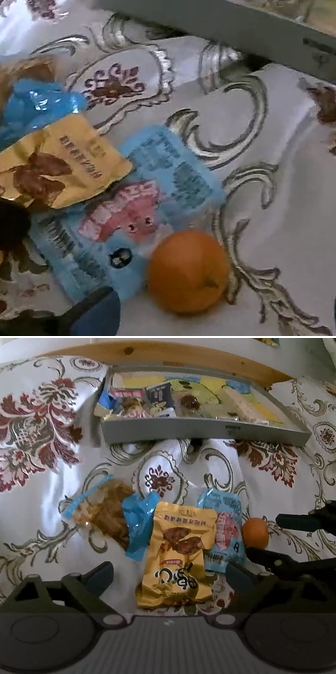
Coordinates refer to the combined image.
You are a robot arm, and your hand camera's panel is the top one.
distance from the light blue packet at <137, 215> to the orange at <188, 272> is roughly 3.9 centimetres
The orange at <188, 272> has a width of 3.8 centimetres.
